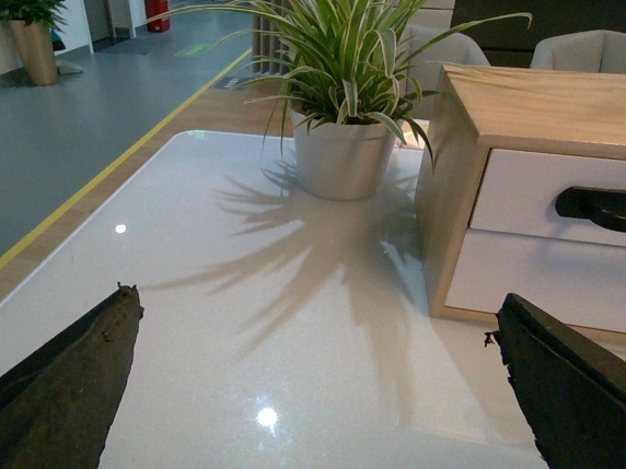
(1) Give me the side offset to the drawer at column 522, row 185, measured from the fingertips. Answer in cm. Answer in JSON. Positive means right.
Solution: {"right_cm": 19.6}
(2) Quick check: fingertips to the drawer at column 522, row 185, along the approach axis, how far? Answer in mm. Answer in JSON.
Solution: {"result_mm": 245}
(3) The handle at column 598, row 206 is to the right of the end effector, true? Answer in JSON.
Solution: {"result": true}
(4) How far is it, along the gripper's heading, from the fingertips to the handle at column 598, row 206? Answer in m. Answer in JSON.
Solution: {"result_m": 0.218}
